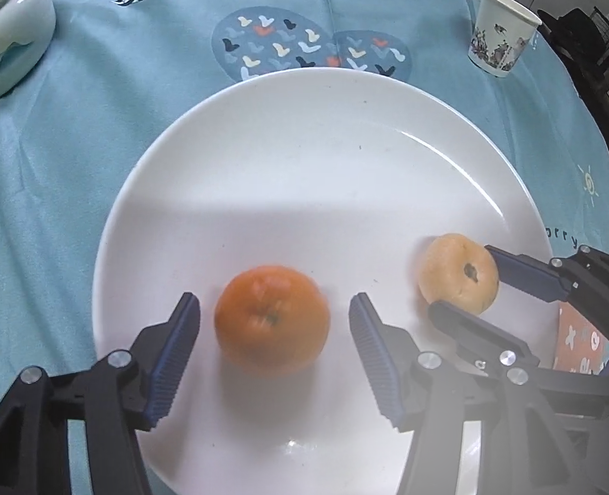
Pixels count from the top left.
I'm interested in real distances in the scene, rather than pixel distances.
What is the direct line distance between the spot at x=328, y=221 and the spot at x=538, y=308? Best guess: 15.0 cm.
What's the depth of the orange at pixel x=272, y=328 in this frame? The camera is 10.9 cm from the orange at pixel x=272, y=328.
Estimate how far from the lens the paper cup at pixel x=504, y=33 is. Depth: 21.2 cm.
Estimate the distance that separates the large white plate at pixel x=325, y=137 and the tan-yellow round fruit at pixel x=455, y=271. 10.2 cm or so.
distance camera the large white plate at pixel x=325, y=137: I'd estimate 17.5 cm.
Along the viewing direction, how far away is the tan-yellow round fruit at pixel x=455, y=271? I'd say 14.2 cm.
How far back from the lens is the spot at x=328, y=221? The camera is 16.7 cm from the spot at x=328, y=221.
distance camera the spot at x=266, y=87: The camera is 15.5 cm from the spot at x=266, y=87.
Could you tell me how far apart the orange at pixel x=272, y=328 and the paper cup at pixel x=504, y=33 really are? My estimate is 32.9 cm.
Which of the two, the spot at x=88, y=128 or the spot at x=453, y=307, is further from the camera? The spot at x=88, y=128 is more distant.
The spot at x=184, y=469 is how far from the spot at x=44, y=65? Close to 29.2 cm.
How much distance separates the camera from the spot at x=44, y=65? About 15.9 cm.
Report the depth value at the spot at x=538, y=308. I'd say 16.2 cm.
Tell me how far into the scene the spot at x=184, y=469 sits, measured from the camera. Somewhere near 9.9 cm.
